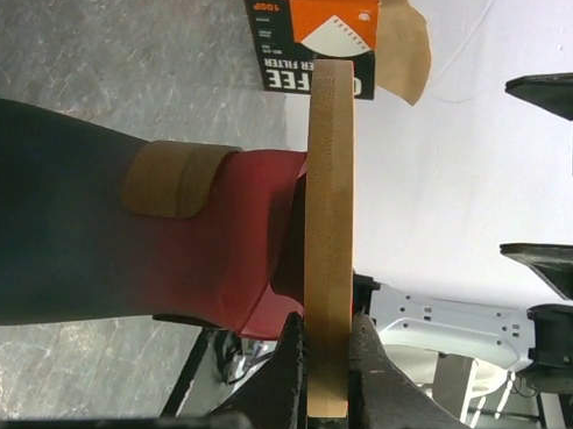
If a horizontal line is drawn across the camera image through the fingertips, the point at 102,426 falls below it.
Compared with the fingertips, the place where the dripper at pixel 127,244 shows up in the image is higher.
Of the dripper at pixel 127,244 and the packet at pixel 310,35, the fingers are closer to the dripper.
